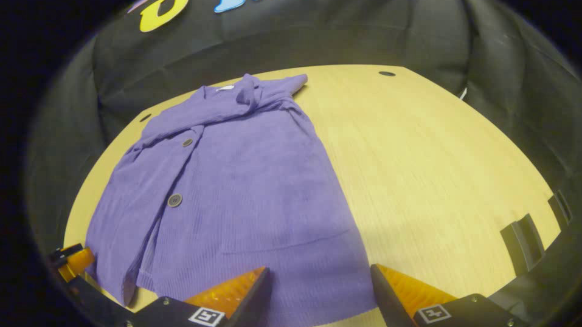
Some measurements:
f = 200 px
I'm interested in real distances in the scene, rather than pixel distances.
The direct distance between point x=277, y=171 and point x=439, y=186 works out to 19.4 cm.
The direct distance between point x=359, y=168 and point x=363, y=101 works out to 21.3 cm.
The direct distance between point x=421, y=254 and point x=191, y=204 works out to 25.1 cm.
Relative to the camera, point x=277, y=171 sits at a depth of 22.5 cm.
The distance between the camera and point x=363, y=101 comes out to 35.8 cm.
